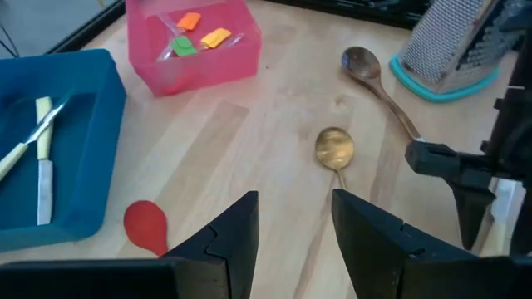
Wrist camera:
Q: If the arm swaps the places of the gold spoon at (x=335, y=144) and the red spoon at (x=145, y=218), which way does the red spoon at (x=145, y=218) travel in the image, right or left?
A: right
Q: From the camera's view, the red spoon at (x=145, y=218) is on which side of the gold spoon at (x=335, y=144): left or right?
A: left
Q: If objects were handed over in order from the top of the image to the bottom, which of the red spoon at (x=145, y=218) or the gold spoon at (x=335, y=144) would be handed over last?
A: the red spoon
